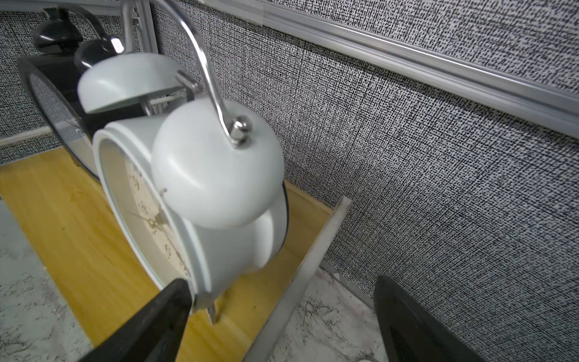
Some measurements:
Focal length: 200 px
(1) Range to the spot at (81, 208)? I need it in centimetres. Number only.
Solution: 18.0
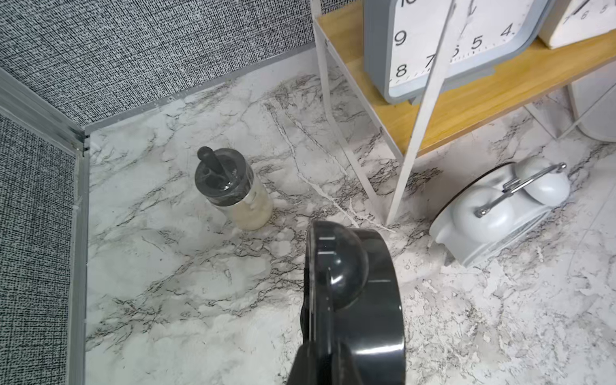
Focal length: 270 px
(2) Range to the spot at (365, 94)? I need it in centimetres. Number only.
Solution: 25.8
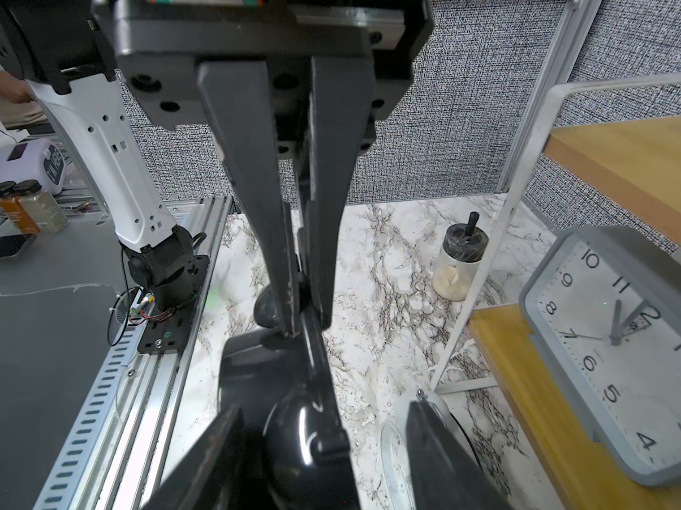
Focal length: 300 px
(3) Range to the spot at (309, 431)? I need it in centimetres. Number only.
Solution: 8.2
